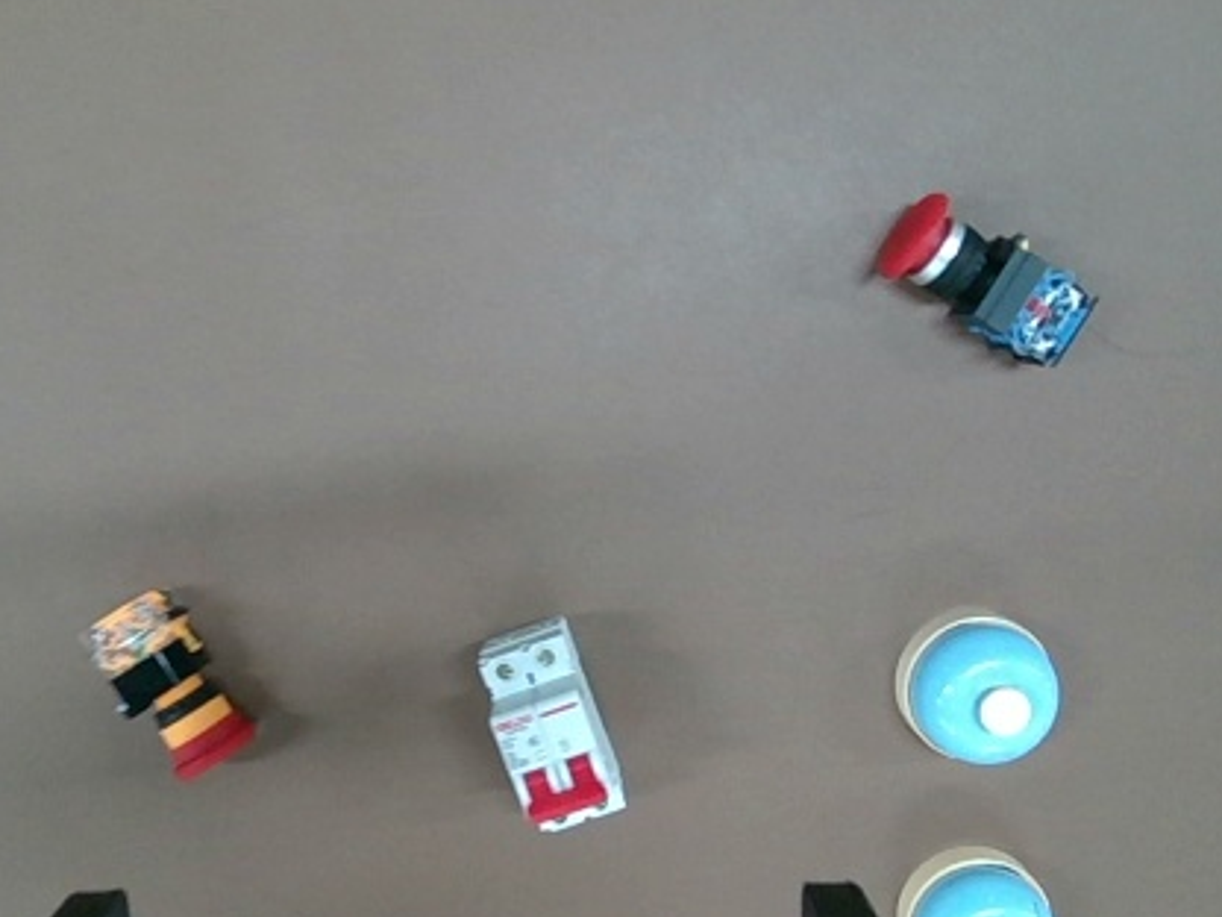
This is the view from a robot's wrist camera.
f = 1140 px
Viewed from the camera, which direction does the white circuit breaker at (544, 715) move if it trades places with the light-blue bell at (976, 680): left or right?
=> right
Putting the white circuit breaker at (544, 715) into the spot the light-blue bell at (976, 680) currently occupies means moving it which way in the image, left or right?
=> right
